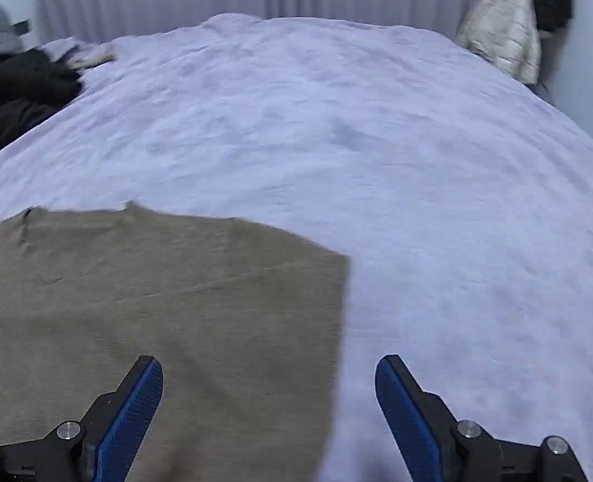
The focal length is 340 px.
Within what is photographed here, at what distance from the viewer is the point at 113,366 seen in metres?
0.164

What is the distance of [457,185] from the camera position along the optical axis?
296mm

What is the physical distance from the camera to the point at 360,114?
394 mm

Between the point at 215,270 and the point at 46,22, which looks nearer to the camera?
the point at 215,270

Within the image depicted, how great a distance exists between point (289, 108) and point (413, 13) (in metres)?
1.500

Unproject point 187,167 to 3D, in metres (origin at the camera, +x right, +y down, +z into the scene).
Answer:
(-0.109, -0.076, 0.327)

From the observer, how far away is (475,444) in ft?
0.207

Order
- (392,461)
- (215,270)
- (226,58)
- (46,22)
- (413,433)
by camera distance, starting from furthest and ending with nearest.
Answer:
(46,22)
(226,58)
(215,270)
(392,461)
(413,433)

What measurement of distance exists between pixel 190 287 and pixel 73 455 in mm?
152

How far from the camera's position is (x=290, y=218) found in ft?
0.869

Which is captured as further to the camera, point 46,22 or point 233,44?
point 46,22

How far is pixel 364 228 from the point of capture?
256 millimetres

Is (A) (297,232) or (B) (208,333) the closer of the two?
(B) (208,333)

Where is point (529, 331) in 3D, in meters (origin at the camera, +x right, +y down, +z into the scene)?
(0.159, 0.056, 0.184)

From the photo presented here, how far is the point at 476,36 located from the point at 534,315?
1771mm

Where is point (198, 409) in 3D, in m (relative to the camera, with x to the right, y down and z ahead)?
(-0.049, 0.085, 0.151)

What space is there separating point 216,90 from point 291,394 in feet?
1.604

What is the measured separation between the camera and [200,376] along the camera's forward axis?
0.534 ft

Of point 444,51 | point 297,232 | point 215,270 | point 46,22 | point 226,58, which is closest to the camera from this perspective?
point 215,270

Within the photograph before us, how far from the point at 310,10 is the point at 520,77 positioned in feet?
3.433

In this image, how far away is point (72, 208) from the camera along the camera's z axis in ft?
0.945

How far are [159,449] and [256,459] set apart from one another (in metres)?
0.049

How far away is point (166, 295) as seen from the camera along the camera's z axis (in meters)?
0.200
